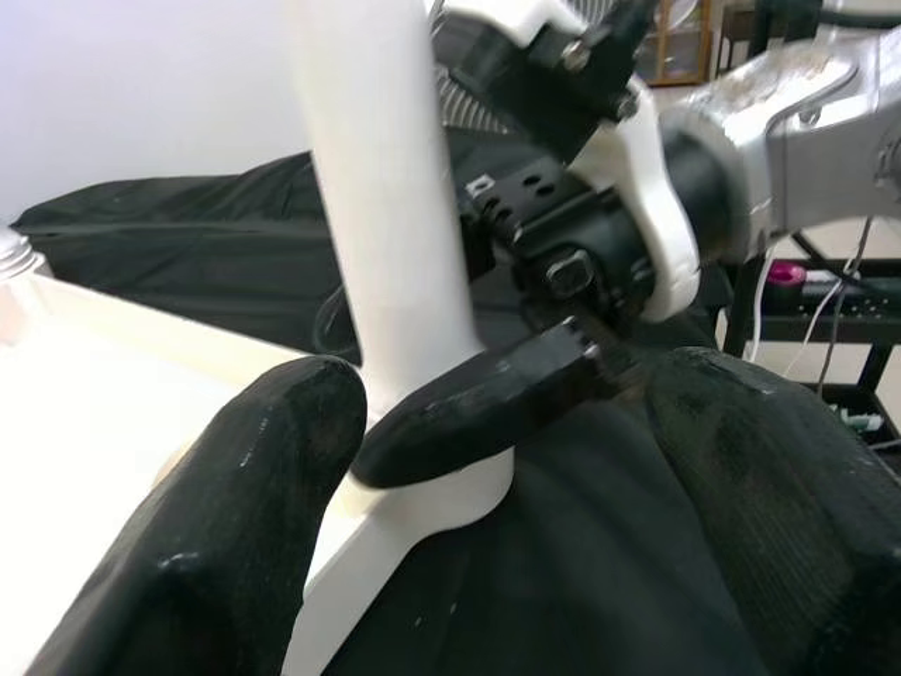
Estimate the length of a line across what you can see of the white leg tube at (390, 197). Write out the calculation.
Actual span ≈ 3.7 cm
Edge pixels: (327, 208), (450, 188)
Span in the image = √((450 − 327)² + (208 − 188)²) = 125 px
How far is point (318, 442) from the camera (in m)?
0.083
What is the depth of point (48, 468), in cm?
26.6
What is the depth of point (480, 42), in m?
0.133
